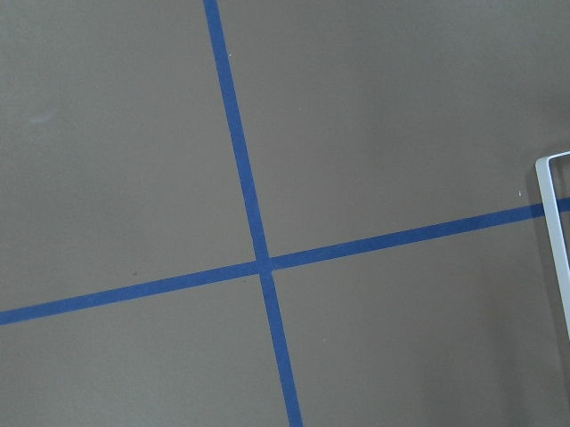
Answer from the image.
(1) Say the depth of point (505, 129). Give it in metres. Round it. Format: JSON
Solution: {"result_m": 0.32}
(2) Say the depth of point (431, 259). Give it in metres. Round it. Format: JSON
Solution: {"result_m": 0.32}
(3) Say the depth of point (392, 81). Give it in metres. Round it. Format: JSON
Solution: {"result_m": 0.32}
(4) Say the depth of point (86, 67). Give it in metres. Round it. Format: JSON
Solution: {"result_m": 0.32}
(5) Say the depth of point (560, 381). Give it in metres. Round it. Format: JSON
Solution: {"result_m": 0.32}
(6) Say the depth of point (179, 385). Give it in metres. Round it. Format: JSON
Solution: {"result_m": 0.33}
